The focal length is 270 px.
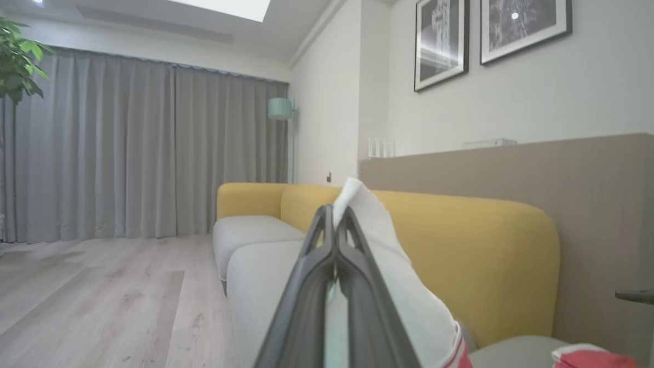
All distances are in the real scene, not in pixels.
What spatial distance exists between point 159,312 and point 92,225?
2269 millimetres

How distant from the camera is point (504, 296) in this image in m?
0.716

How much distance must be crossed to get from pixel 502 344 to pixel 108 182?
12.229 feet

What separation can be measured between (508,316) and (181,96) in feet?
11.933

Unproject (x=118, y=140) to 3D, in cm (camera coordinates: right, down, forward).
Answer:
(-231.5, -48.6, 296.8)

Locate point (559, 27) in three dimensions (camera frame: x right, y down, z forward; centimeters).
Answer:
(94.7, -63.8, 104.1)

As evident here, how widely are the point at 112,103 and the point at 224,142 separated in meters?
1.233

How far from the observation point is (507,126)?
1.268 metres

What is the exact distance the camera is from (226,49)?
3.372 metres

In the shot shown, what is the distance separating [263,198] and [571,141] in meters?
2.400

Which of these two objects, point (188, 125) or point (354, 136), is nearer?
point (354, 136)

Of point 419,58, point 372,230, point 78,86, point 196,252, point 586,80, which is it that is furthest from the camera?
point 78,86

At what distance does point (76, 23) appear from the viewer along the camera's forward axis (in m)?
2.760

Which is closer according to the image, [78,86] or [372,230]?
[372,230]

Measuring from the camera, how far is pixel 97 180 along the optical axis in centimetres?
288.8

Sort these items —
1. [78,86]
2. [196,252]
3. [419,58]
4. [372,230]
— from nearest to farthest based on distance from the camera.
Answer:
[372,230] → [419,58] → [196,252] → [78,86]

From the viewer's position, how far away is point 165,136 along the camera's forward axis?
3144 mm

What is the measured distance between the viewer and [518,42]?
1195mm

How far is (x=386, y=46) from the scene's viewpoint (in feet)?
6.913

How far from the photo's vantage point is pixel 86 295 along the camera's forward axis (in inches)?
60.62

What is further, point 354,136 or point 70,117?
point 70,117

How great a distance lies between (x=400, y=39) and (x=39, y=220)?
3858 millimetres

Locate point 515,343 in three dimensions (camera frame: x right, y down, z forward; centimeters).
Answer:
(44.7, 37.9, 60.0)
